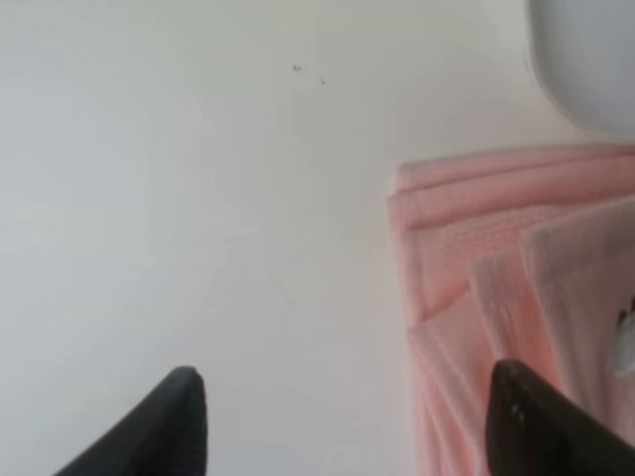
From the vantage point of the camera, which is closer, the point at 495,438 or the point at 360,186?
the point at 495,438

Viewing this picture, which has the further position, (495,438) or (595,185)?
(595,185)

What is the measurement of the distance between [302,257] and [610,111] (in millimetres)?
106

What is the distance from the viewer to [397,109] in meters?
0.188

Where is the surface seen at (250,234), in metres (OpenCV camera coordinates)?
(-0.022, 0.000, 0.200)

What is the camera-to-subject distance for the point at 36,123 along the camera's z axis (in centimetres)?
19.0

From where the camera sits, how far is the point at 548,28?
17.9 cm

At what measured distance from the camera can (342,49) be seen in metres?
0.183

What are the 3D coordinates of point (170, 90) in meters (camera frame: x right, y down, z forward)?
(-0.045, -0.045, 0.187)

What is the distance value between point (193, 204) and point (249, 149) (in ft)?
0.086

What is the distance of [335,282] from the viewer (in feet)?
0.669

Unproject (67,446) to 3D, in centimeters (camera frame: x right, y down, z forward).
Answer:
(-9.1, 7.7, 22.2)

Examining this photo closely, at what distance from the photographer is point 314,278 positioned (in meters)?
0.204

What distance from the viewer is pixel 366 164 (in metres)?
0.193

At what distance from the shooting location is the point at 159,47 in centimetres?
18.3

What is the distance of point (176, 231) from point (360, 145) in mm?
67

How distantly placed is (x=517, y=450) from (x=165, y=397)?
0.057 meters

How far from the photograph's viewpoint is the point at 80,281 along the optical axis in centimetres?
20.4

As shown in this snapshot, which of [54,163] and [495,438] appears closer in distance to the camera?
[495,438]

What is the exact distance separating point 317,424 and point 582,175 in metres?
0.124

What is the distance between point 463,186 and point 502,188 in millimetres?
12
